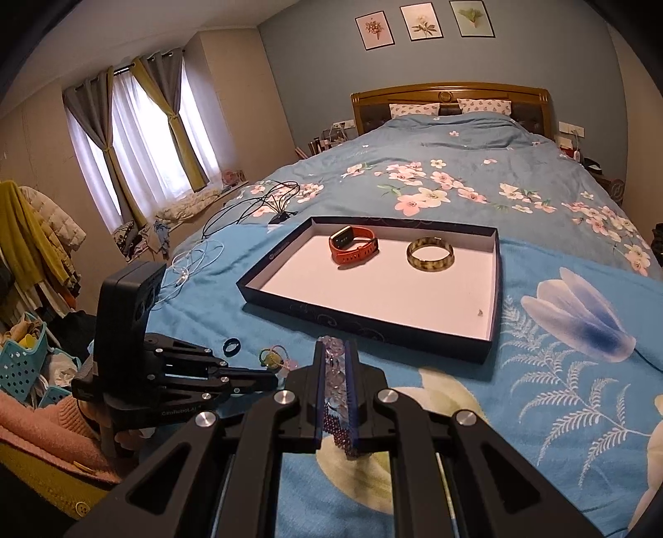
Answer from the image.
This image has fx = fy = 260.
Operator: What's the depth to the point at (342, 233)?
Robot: Around 0.368 m
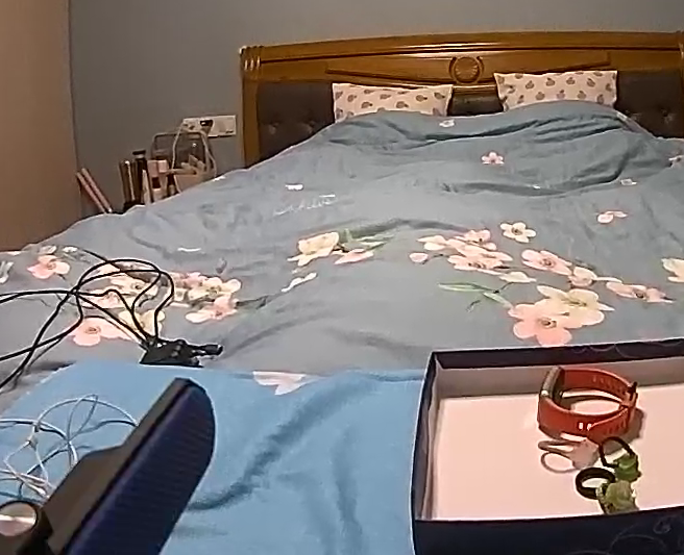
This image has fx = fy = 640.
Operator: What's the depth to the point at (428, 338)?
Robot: Around 0.663 m
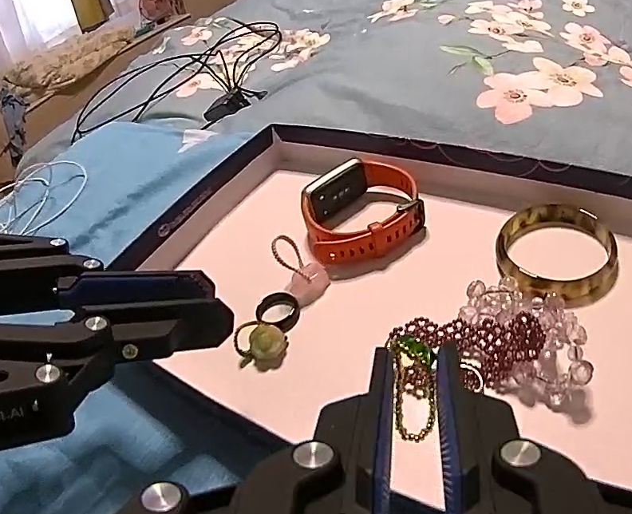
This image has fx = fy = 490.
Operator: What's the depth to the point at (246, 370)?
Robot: Around 0.226 m
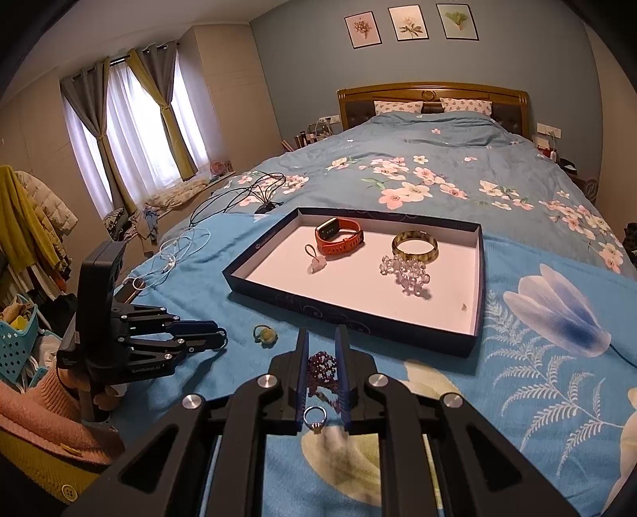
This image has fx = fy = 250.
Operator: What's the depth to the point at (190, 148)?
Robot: Around 2.180 m
